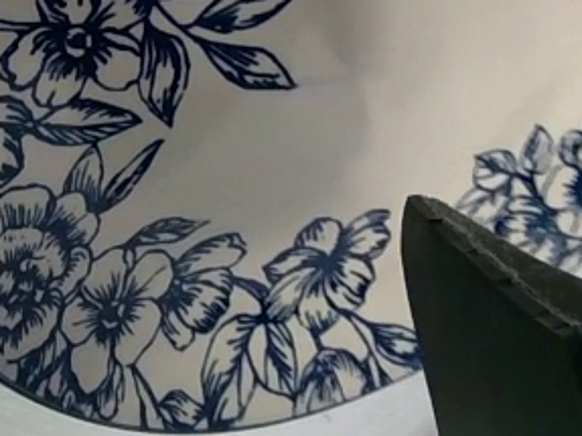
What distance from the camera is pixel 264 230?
178 millimetres

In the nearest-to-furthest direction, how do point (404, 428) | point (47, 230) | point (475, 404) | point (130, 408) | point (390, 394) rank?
1. point (475, 404)
2. point (47, 230)
3. point (130, 408)
4. point (390, 394)
5. point (404, 428)

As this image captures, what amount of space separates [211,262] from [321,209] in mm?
30

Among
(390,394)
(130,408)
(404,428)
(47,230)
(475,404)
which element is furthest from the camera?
(404,428)

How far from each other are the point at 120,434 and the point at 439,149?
0.161 metres

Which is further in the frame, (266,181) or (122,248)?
(266,181)

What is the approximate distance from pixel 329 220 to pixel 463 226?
0.065 meters

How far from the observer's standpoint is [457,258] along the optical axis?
118mm

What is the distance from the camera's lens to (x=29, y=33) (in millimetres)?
116

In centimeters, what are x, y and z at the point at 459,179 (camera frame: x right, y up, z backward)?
(4.2, 1.0, -20.4)

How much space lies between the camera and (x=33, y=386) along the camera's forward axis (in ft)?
0.472

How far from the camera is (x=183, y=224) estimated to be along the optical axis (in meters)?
0.163

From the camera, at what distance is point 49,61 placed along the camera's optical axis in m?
0.121

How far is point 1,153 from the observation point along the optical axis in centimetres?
12.0

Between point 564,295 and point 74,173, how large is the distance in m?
0.080

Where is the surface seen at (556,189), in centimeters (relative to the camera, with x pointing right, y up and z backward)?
(6.9, 0.8, -21.5)

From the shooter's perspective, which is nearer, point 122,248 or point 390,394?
point 122,248

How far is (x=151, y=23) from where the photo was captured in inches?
5.35

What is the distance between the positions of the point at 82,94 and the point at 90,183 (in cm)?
1.7

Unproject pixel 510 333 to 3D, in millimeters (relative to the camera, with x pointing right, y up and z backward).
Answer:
(26, -13, -99)

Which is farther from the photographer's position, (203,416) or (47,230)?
(203,416)

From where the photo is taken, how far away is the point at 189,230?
16.5 centimetres

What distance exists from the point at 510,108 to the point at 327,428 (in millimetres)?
186
